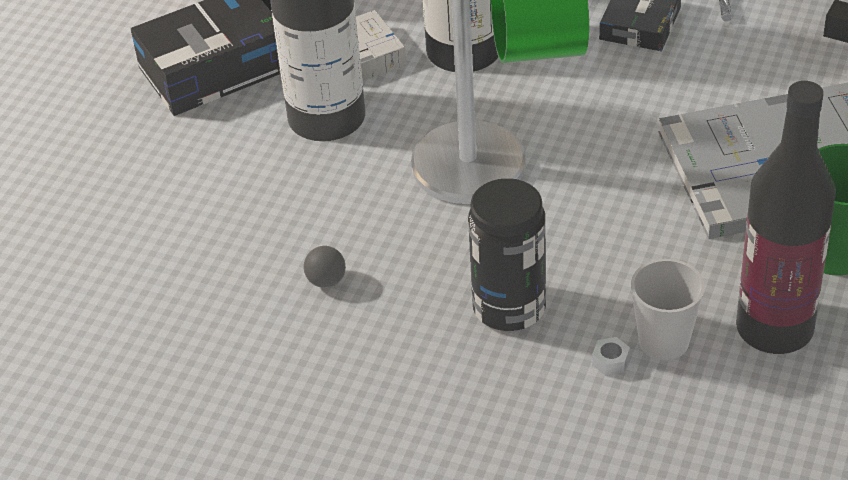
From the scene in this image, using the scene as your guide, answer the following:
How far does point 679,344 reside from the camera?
1703mm

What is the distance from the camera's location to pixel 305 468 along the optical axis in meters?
1.652

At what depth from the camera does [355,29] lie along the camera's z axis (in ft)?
6.232

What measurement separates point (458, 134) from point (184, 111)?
0.331m

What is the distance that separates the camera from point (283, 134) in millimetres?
1978

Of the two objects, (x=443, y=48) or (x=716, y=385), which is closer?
(x=716, y=385)

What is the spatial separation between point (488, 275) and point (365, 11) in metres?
0.539

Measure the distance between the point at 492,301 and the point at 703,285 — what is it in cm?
20.3

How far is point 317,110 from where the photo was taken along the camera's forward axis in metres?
1.934

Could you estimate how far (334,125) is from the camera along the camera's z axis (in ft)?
6.405

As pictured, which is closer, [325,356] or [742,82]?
[325,356]

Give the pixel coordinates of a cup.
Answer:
(666,306)

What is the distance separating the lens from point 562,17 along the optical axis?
1644 mm

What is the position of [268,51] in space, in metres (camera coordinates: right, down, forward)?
(-0.176, -0.214, 2.019)

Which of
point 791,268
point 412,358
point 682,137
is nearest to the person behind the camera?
point 791,268

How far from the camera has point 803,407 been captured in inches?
65.79

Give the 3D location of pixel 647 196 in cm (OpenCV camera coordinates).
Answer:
(23.6, -4.6, 187.9)

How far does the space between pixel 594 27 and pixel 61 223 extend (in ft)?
2.150

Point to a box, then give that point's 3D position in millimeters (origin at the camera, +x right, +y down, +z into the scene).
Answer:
(207, 51), at (-242, -211, 1991)
